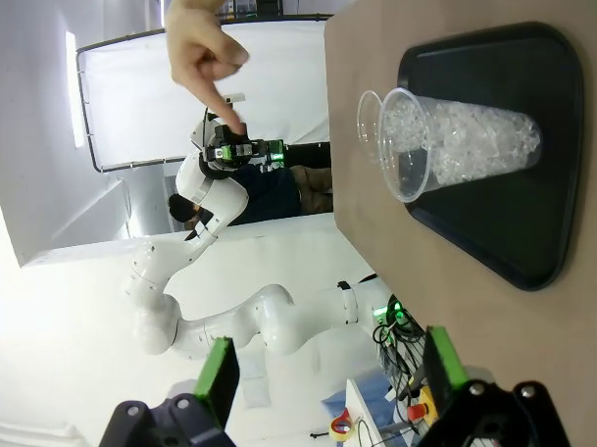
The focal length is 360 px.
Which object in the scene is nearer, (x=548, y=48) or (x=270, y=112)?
(x=548, y=48)

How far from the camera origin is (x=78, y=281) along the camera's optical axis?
115.4cm

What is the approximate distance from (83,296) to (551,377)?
1.40 metres

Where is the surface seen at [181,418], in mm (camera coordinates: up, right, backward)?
(-56, -34, -90)

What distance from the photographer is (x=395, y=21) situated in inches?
22.05

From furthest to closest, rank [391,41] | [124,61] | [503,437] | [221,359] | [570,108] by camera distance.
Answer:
[124,61], [391,41], [570,108], [221,359], [503,437]

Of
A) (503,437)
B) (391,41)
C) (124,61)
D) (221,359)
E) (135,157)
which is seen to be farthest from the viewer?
(135,157)

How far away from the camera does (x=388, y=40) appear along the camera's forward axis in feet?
1.99

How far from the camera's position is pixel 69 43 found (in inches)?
74.42

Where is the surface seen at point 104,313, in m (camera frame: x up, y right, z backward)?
(-0.339, -0.741, -1.199)

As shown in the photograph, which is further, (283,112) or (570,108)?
(283,112)

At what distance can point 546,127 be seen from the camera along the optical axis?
0.935ft

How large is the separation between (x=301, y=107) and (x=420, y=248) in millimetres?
1633

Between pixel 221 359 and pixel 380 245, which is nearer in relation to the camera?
pixel 221 359

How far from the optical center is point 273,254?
4.122 feet

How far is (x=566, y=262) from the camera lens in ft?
0.93

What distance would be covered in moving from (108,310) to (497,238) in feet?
4.25

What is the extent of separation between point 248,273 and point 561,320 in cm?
107.0

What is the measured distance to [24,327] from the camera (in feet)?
3.74

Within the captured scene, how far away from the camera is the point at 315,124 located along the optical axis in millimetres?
2144

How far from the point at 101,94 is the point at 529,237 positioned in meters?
2.09

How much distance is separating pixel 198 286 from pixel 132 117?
1182 millimetres

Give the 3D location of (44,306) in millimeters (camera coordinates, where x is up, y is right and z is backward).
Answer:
(-322, -1006, -1141)
